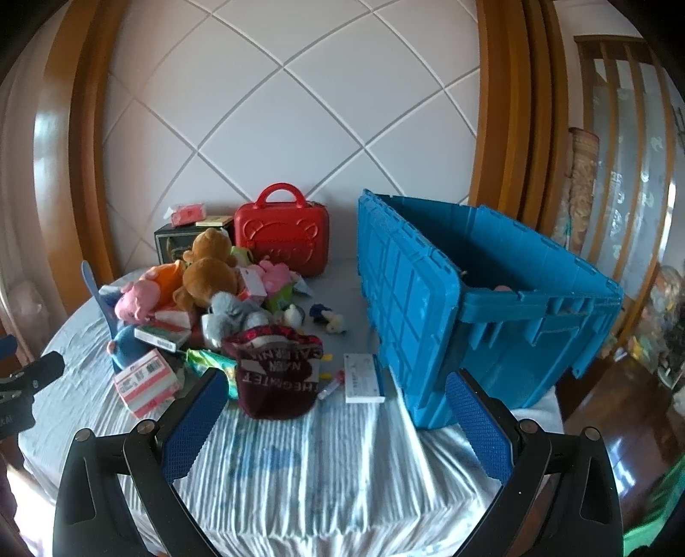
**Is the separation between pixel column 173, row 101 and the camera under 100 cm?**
Yep

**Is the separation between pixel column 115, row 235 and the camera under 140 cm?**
Yep

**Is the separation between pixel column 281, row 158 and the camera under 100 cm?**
Yep

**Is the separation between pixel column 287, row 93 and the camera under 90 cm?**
Yep

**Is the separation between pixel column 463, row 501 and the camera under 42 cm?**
Yep

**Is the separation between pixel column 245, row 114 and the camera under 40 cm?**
Nope

